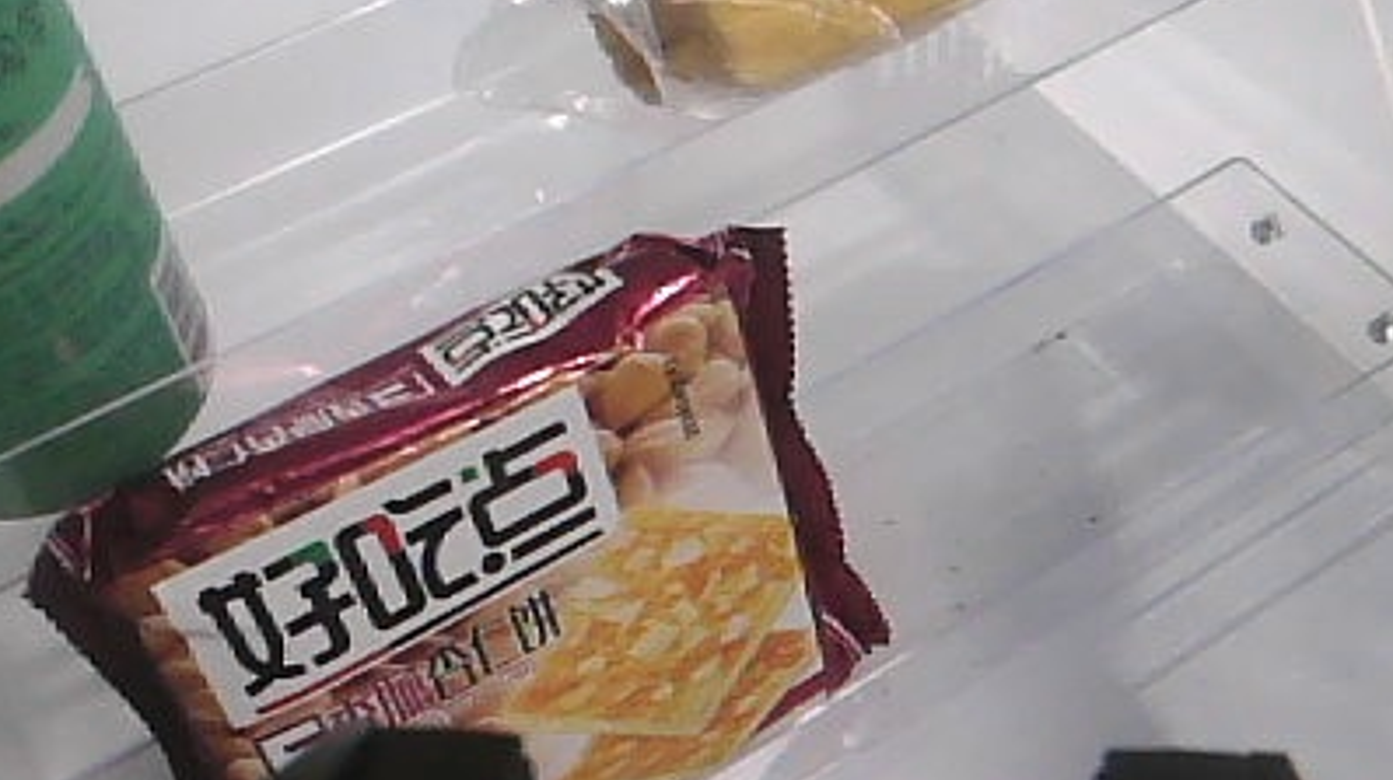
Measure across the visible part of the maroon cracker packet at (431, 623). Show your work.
Real size ≈ 13.6 cm
Endpoints: (166, 751), (806, 444)
Apparent size = √((806 − 166)² + (751 − 444)²) = 710 px
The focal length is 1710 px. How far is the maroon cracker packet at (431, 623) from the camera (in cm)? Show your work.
Depth = focal length × real size / apparent size = 1710 × 13.6 / 710 = 32.8 cm
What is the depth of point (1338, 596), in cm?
43.0
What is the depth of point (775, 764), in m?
0.405
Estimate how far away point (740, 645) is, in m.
0.373
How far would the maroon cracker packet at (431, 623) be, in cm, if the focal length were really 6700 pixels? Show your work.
Depth = focal length × real size / apparent size = 6700 × 13.6 / 710 = 128.3 cm
